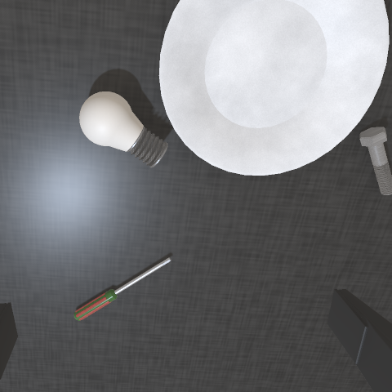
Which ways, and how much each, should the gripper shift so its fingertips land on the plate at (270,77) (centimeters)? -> 10.0cm to the right; 6.1cm up; 21.1cm forward.
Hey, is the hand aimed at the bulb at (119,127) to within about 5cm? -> Yes.
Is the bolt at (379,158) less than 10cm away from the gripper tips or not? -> No.
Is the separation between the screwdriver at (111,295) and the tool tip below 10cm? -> No.
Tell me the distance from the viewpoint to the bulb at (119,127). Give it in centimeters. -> 27.6cm.
